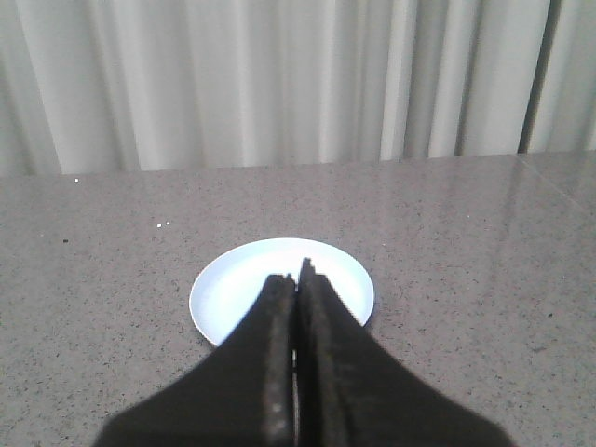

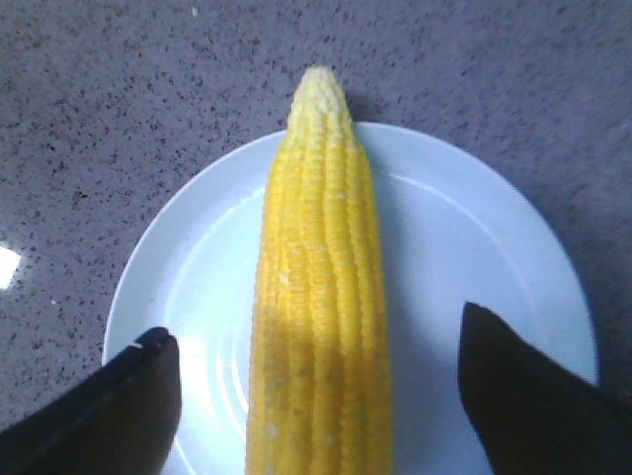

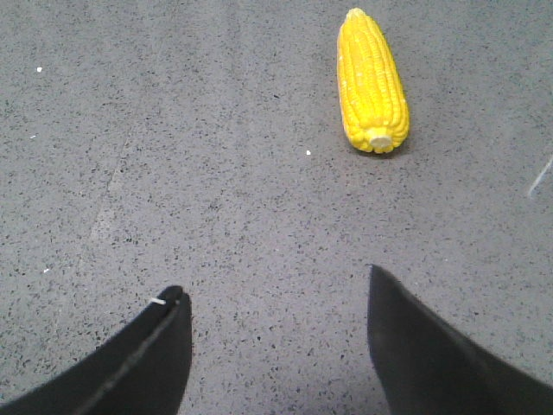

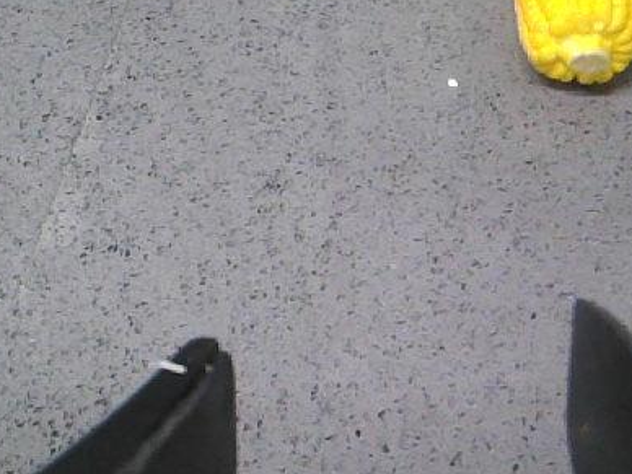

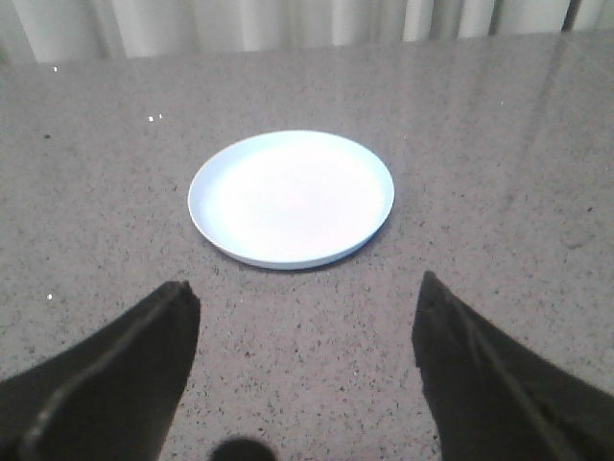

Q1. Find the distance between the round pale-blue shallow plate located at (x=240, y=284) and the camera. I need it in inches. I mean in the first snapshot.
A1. ~19.7 in

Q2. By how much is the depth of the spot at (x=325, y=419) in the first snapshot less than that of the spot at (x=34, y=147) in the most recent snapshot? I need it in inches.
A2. 17.8 in

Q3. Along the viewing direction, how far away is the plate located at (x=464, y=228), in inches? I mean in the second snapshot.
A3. ~7.7 in

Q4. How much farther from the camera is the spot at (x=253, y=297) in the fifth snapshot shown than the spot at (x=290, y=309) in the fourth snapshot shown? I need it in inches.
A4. 2.6 in

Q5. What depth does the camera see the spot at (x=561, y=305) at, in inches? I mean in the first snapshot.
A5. ~18.2 in

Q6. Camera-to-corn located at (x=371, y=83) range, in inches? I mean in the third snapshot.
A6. ~13.4 in

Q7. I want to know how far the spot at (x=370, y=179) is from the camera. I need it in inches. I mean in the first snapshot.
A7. ~28.6 in

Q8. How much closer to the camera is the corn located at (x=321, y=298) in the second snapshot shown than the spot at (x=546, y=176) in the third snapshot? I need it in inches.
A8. 7.2 in

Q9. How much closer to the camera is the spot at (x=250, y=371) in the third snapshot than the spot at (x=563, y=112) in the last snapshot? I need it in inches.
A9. 11.1 in

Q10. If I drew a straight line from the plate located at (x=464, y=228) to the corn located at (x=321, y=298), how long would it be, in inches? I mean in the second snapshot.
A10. ~2.9 in

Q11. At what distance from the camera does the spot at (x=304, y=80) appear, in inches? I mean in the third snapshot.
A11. ~16.1 in

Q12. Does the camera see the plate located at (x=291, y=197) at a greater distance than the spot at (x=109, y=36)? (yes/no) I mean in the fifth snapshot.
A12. no

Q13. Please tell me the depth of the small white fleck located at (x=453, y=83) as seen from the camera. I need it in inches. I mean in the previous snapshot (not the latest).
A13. ~13.6 in

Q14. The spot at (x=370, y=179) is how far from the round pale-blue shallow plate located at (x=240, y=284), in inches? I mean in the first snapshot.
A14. ~12.4 in

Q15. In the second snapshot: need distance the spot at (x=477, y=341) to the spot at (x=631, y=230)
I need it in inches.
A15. ~4.9 in

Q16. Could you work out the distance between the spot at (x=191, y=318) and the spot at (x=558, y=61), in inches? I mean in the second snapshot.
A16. ~7.6 in

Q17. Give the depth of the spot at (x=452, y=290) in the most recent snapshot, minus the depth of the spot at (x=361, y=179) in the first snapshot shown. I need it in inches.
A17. -14.6 in

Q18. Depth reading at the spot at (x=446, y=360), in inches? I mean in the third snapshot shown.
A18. ~3.0 in

